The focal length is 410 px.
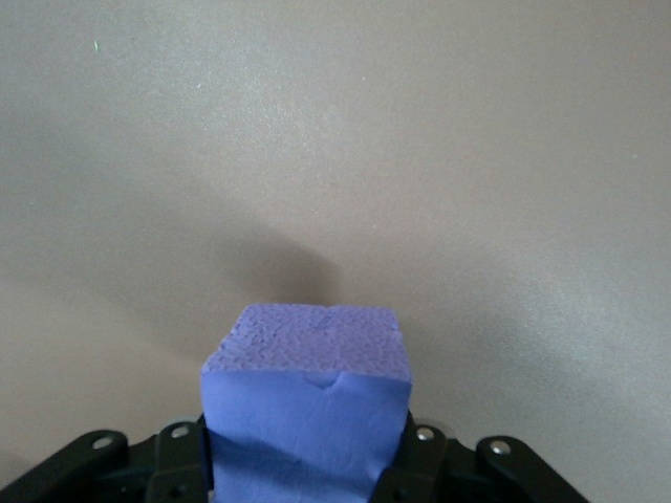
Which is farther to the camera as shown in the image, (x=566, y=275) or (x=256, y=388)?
(x=566, y=275)

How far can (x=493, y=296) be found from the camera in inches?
8.15

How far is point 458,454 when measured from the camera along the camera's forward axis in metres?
0.113

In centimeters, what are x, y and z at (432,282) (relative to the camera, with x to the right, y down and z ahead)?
(4.7, 1.3, 20.6)

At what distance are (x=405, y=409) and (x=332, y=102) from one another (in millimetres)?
142

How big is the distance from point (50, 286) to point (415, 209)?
0.190 metres

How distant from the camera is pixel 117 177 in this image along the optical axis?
19.8 cm

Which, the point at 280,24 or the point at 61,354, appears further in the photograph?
the point at 61,354

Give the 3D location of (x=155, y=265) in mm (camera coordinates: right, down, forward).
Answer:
(-93, 5, 205)

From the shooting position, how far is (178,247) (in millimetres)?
203

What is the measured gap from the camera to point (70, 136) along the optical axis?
7.70 inches

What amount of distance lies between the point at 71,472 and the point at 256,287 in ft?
0.385

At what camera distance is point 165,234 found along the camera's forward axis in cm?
20.2

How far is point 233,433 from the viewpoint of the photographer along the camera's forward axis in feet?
0.385

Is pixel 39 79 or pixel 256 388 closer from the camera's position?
pixel 256 388

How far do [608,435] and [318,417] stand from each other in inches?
7.51

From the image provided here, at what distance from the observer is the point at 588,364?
21.2 centimetres

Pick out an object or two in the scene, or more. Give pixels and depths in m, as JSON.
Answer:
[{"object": "purple block", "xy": [306, 403], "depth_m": 0.114}]
